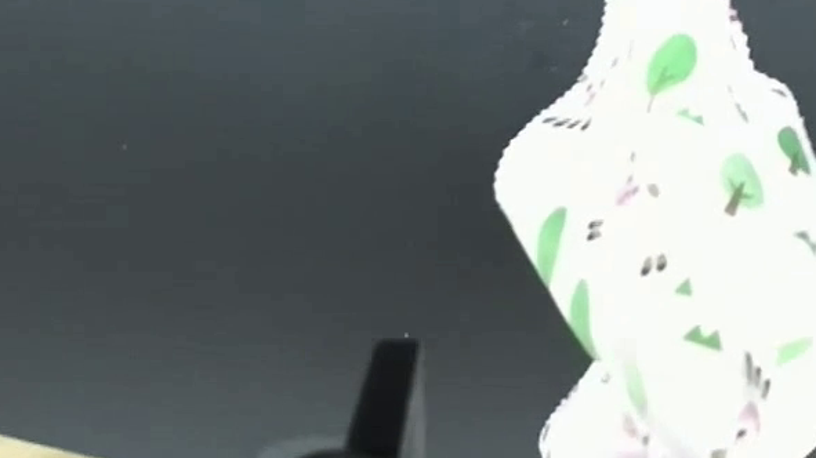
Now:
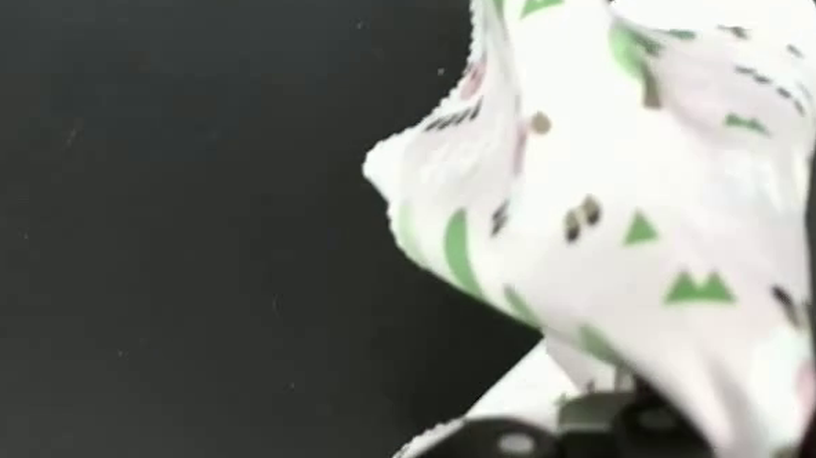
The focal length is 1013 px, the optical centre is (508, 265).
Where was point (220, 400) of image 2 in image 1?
hidden
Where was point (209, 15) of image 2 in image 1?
out of view
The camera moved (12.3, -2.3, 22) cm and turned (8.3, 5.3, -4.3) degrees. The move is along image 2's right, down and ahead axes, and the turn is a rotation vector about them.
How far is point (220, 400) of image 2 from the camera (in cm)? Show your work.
In image 1: hidden, so can't triangulate
Depth: about 26.8 cm
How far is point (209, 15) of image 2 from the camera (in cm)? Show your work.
In image 1: out of view, so can't triangulate
Depth: about 24.0 cm
